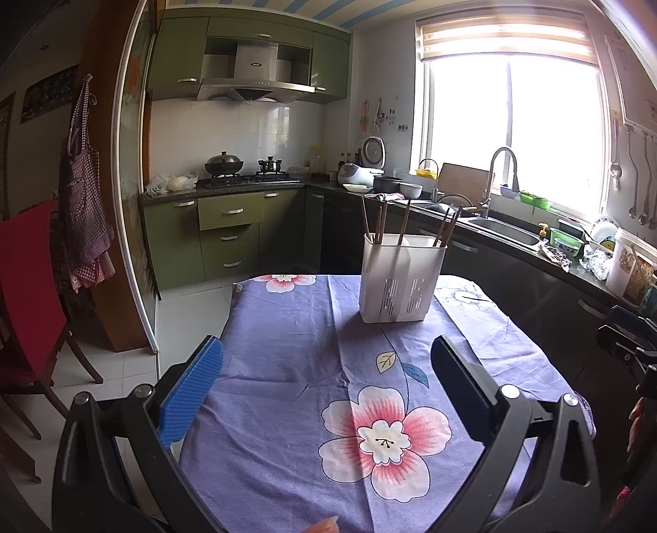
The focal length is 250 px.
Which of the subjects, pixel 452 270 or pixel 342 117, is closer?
pixel 452 270

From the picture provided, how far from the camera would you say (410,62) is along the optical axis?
1.42m

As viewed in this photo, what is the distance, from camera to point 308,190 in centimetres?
194.0

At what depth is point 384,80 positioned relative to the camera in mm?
1689

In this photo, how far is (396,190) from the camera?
60.59 inches

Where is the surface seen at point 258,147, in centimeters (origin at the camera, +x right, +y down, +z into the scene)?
(-65.2, -115.3, 215.7)

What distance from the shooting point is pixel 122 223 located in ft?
2.91

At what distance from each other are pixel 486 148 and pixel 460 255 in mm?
960

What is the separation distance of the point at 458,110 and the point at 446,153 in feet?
1.16

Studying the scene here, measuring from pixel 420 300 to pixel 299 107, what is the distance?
247.6cm

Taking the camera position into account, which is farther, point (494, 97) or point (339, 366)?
point (494, 97)

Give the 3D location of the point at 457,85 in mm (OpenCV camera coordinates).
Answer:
(959, -1348, 1301)

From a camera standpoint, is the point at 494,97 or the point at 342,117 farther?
the point at 342,117

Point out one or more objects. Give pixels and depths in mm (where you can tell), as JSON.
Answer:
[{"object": "purple flowered cloth", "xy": [312, 369], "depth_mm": 356}, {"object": "red chair", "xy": [29, 287]}, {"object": "white plastic utensil holder", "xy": [403, 279], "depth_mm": 430}]

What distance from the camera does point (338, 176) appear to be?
1.80 m

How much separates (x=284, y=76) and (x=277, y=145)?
0.76m

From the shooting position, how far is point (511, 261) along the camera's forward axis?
770 mm

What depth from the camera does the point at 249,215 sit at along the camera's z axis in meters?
1.74
